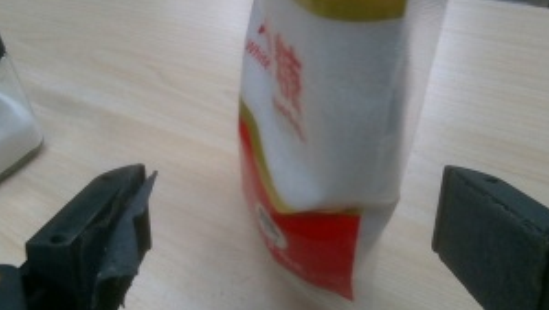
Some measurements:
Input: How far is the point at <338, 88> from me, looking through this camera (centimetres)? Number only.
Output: 10.3
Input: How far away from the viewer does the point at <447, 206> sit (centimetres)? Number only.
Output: 9.5
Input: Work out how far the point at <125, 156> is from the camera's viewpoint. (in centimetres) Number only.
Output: 25.6
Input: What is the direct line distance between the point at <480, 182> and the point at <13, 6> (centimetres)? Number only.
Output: 54.1
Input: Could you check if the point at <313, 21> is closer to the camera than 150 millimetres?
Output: yep
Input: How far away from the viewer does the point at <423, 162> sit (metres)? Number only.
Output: 0.261
